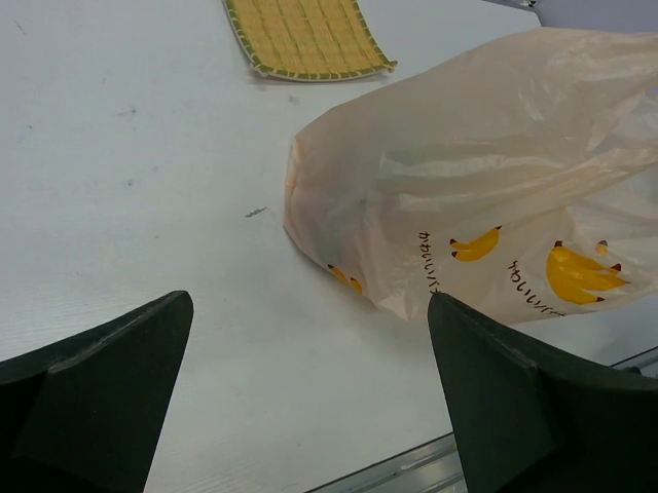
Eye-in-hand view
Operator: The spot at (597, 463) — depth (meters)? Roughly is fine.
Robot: Approximately 0.06 meters.
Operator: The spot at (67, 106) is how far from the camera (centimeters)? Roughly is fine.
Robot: About 41 centimeters from the camera.
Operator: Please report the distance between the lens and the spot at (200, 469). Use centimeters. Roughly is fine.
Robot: Close to 35 centimeters.
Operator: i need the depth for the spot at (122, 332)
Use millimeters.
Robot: Its depth is about 101 millimeters.
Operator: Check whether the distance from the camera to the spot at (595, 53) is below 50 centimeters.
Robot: Yes.
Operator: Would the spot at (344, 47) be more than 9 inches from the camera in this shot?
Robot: Yes.
